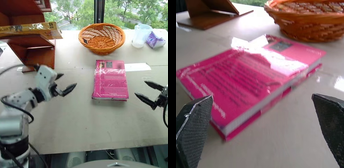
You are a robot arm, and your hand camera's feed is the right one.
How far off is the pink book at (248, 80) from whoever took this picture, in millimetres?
Looks like 168mm.
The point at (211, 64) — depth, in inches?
Close to 8.0in.
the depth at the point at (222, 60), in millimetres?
Roughly 211mm from the viewpoint.
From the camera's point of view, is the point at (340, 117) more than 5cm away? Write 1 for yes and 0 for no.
1
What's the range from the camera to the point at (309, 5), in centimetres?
Roughly 40.1cm.
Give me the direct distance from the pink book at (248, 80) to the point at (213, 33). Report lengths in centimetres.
27.8cm or so.
